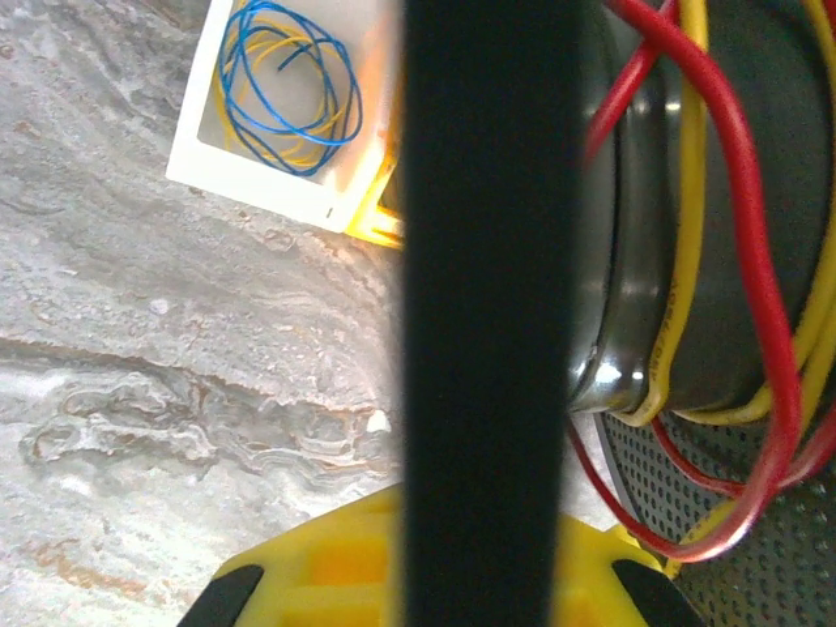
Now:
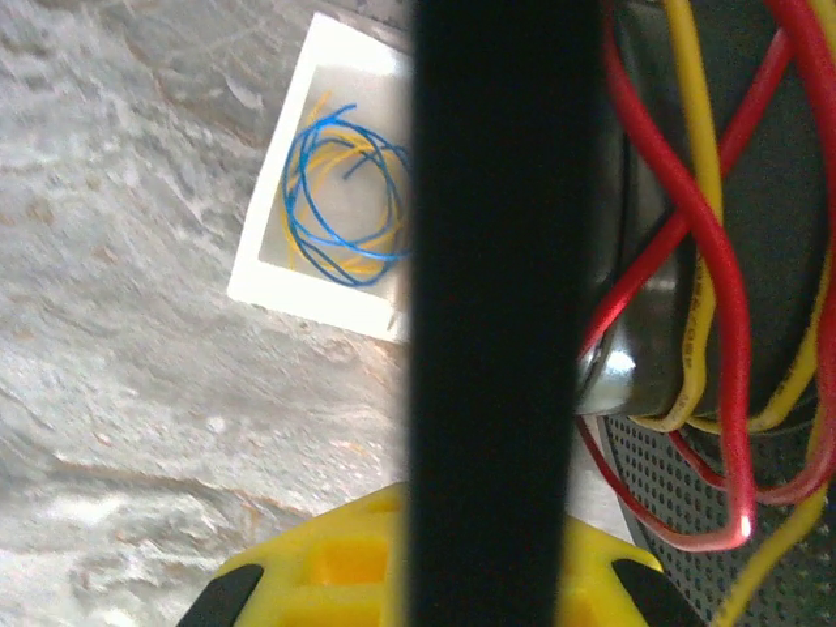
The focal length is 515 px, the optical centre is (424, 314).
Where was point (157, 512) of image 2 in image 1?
[104, 388]
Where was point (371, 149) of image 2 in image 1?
[307, 40]
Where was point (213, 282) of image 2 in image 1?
[148, 167]
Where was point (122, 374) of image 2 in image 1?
[57, 253]
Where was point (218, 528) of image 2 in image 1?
[167, 403]
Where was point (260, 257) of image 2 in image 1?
[200, 139]
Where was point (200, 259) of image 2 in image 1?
[133, 142]
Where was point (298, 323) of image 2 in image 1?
[237, 211]
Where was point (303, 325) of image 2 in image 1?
[242, 214]
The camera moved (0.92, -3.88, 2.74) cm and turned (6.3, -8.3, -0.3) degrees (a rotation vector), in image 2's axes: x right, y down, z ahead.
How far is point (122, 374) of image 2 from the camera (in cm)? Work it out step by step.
Same point in image 1: (57, 253)
Lens distortion: small
Without the rotation = (57, 253) rotated by (-6.3, 8.3, 0.3) degrees = (162, 311)
Disparity in y = 311 − 374 = -63 px
Pixels from centre = 311 − 314 = -3 px
Depth = (focal length × move down − pixels from centre × move ahead) / disparity = (515 × (-3.88) − (-3) × 2.74) / (-63) = (-1998.2 − (-8.22)) / (-63) = -1989.98 / (-63) = 31.6 cm
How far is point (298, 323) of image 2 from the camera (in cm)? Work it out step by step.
Same point in image 1: (237, 211)
Lens distortion: small
Without the rotation = (237, 211) rotated by (-6.3, 8.3, 0.3) degrees = (320, 271)
Disparity in y = 271 − 323 = -52 px
Pixels from centre = 271 − 314 = -43 px
Depth = (focal length × move down − pixels from centre × move ahead) / disparity = (515 × (-3.88) − (-43) × 2.74) / (-52) = (-1998.2 − (-117.82)) / (-52) = -1880.38 / (-52) = 36.2 cm
